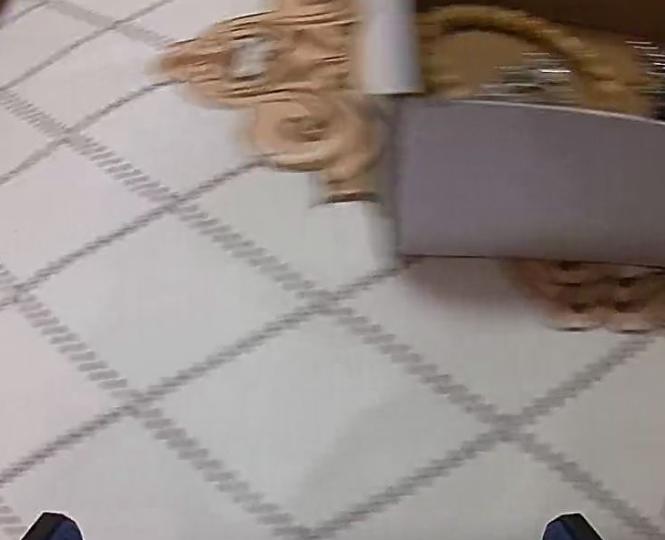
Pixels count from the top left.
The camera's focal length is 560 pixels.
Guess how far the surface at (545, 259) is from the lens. 163 millimeters.
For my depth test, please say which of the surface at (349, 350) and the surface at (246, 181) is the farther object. The surface at (246, 181).
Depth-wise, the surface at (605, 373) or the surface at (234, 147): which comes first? The surface at (605, 373).
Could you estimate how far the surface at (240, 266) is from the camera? 170 millimeters.
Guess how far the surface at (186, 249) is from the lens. 174 millimeters.
